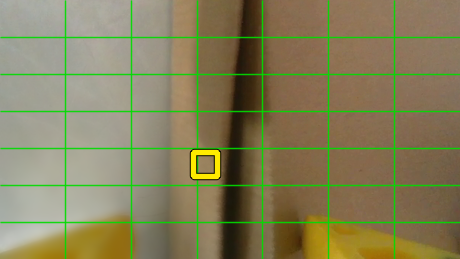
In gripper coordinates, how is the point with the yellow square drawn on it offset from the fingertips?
left: 0.4 centimeters, then up: 1.2 centimeters, then forward: 2.0 centimeters
